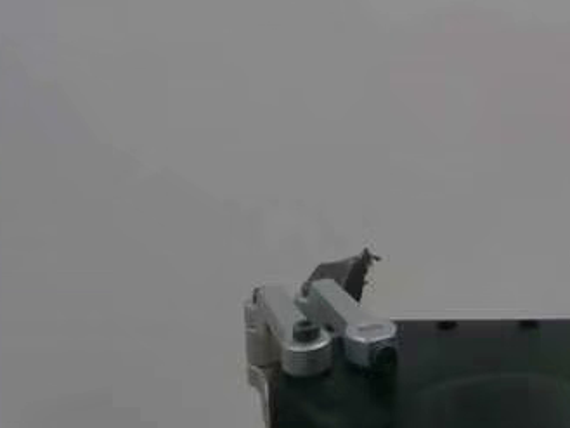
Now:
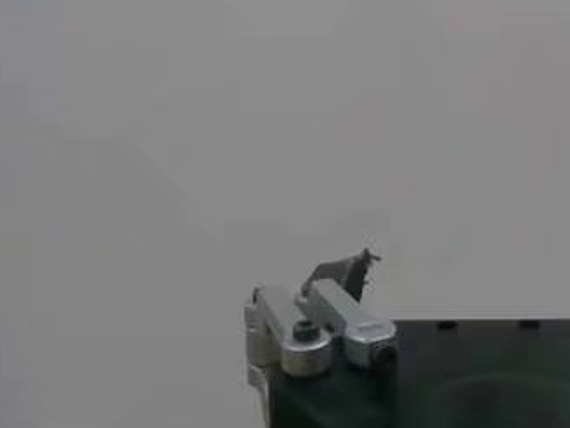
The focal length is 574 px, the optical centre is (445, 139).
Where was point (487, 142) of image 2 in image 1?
[422, 110]
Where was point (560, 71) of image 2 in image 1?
[495, 40]
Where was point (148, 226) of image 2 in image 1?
[62, 197]
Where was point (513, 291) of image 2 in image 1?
[449, 259]
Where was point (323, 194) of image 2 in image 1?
[252, 163]
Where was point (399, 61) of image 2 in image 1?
[332, 26]
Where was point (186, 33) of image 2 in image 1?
out of view
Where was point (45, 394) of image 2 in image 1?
out of view
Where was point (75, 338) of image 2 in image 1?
out of view
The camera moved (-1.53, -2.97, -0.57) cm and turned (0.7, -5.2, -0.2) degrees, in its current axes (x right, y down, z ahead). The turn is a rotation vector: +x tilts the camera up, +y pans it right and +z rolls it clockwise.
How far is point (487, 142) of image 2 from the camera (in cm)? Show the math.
Match in image 1: (422, 110)
Lens distortion: small
Corrected for the turn = (422, 110) rotated by (-0.7, 5.2, 0.2) degrees = (474, 117)
Disparity in y = 117 − 142 = -25 px
Pixels from centre = 117 − 139 = -22 px
Depth = (focal length × move down − pixels from centre × move ahead) ÷ disparity = (574 × (-2.97) − (-22) × (-0.57)) ÷ (-25) = (-1704.78 − 12.54) ÷ (-25) = -1717.32 ÷ (-25) = 68.7 cm
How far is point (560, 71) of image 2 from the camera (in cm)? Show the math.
Match in image 1: (495, 40)
Lens distortion: small
Corrected for the turn = (495, 40) rotated by (-0.7, 5.2, 0.2) degrees = (548, 46)
Disparity in y = 46 − 71 = -25 px
Pixels from centre = 46 − 139 = -93 px
Depth = (focal length × move down − pixels from centre × move ahead) ÷ disparity = (574 × (-2.97) − (-93) × (-0.57)) ÷ (-25) = (-1704.78 − 53.01) ÷ (-25) = -1757.79 ÷ (-25) = 70.3 cm
